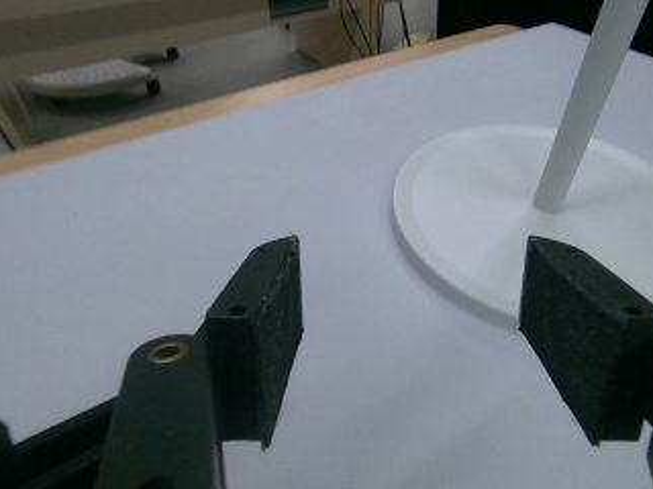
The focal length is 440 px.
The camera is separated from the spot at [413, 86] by 18 inches.
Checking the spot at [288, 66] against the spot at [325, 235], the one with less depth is the spot at [325, 235].
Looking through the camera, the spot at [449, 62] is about 19 inches away.
